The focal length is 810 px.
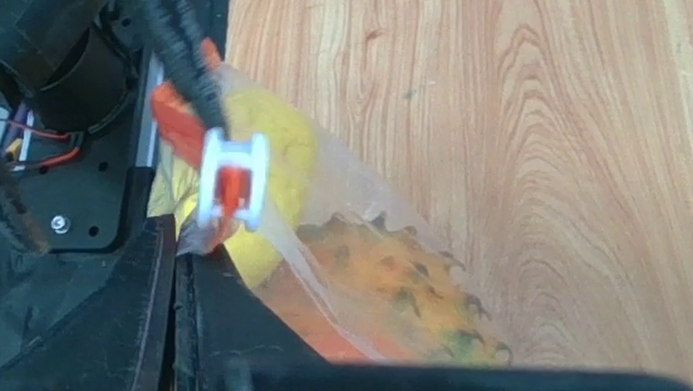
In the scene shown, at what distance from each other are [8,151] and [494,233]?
284 millimetres

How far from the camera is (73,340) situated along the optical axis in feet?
0.284

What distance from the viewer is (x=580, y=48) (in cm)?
44.1

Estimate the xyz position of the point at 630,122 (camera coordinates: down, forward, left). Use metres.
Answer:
(-0.036, 0.422, -0.132)

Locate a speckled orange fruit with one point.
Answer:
(401, 279)

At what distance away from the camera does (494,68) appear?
445mm

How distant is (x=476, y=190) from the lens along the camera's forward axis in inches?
16.59

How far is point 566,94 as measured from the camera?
433 mm

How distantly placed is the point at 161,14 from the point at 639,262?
0.325m

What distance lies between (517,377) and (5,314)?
0.449 meters

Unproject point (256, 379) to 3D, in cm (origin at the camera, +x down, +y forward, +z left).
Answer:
(0.8, 3.6, 0.4)

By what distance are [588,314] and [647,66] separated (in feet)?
0.425

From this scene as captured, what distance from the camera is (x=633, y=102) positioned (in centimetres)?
42.6

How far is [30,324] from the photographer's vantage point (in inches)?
16.91

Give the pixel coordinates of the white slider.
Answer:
(234,170)

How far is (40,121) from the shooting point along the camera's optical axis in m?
0.453
